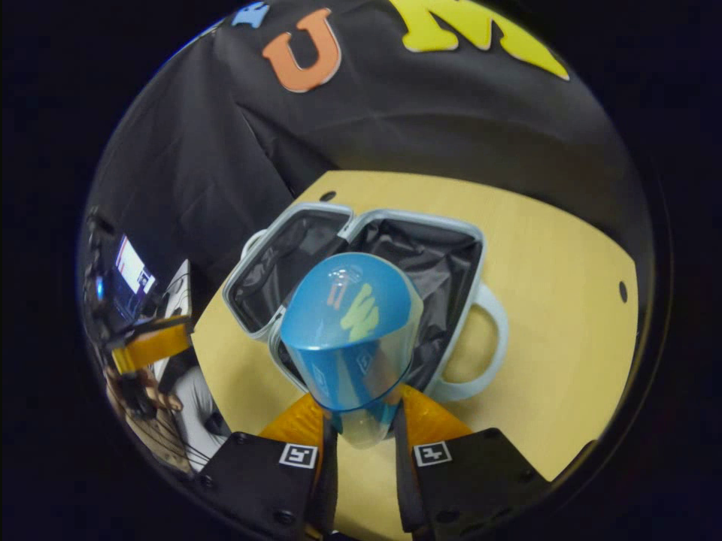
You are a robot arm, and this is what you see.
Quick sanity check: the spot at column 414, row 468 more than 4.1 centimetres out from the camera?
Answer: yep
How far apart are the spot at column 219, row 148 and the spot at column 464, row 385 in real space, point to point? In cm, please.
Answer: 89.2
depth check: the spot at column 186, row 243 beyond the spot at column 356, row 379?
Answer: yep
